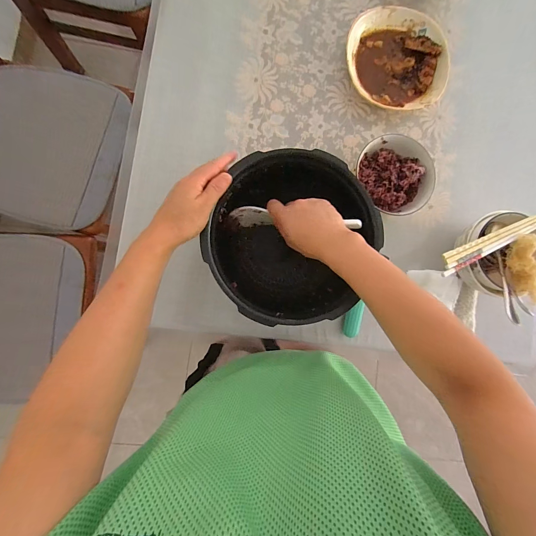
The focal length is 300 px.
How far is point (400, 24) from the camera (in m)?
0.55
